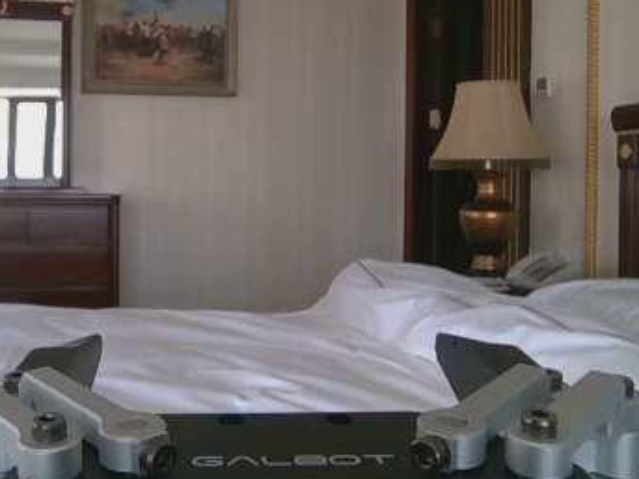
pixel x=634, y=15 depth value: 239.7 cm
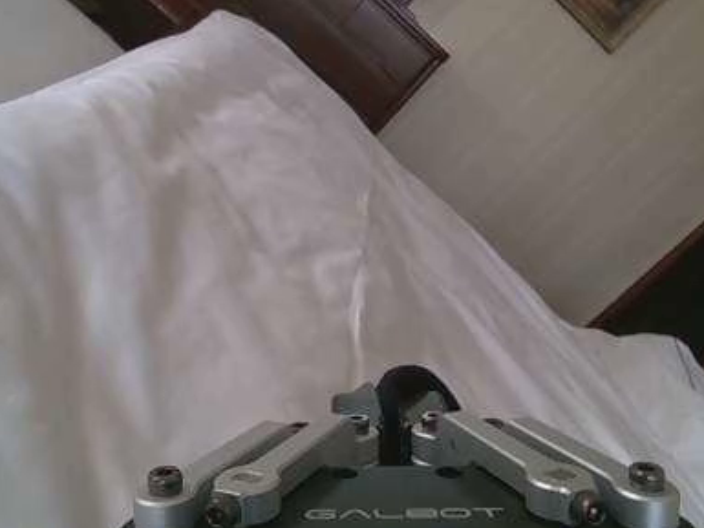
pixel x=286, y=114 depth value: 101.4 cm
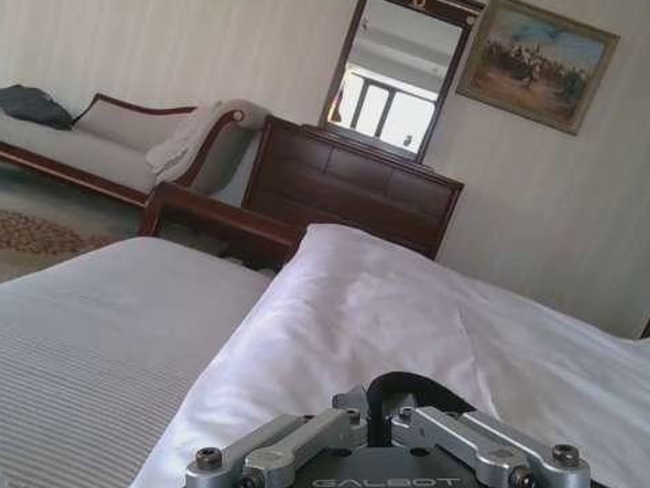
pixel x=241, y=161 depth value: 336.7 cm
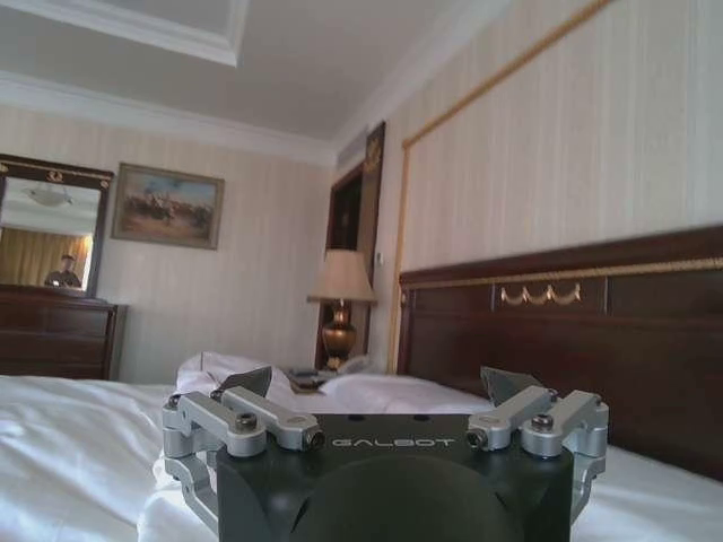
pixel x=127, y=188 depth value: 346.3 cm
